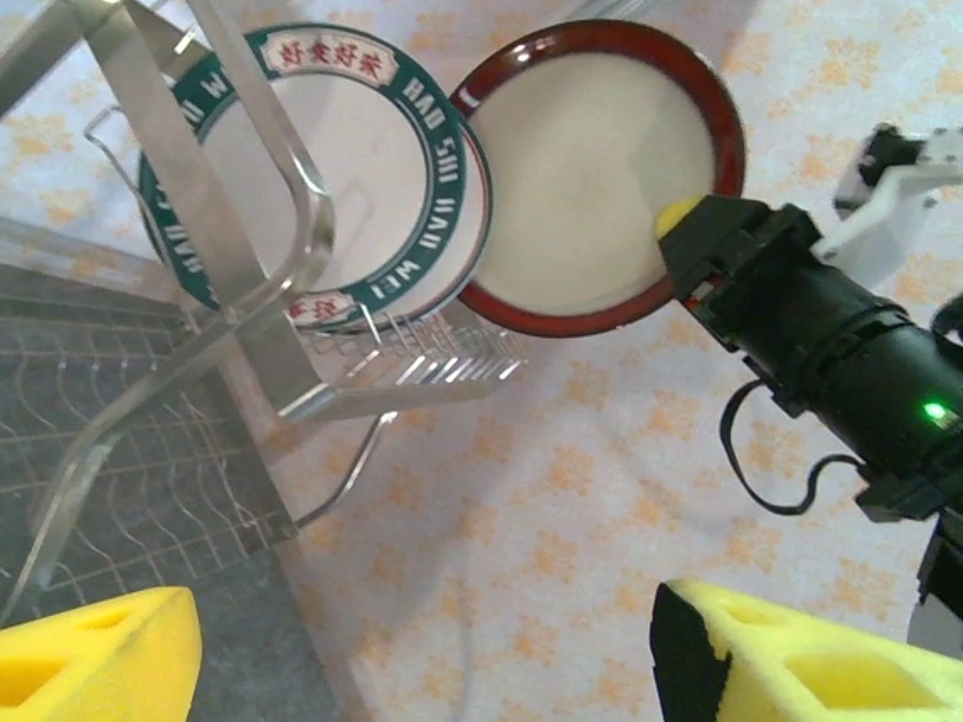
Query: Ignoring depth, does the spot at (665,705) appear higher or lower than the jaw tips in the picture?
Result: lower
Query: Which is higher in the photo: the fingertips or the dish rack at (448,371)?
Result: the dish rack at (448,371)
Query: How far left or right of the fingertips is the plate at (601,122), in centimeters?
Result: 11.1 to the right
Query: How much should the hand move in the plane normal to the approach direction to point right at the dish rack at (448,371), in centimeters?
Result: 1.6 to the right, 12.6 down
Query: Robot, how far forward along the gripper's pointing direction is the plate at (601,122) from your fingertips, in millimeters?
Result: 377
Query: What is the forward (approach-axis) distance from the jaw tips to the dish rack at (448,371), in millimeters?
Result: 341
